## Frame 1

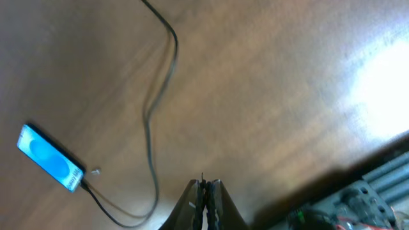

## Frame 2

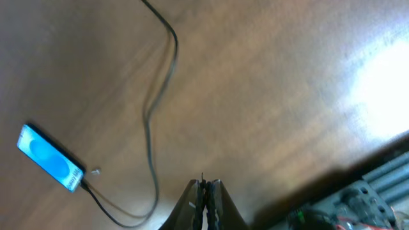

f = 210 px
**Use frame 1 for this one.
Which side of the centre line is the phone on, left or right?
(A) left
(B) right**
A

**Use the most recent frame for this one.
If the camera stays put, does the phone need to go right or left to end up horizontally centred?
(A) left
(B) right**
B

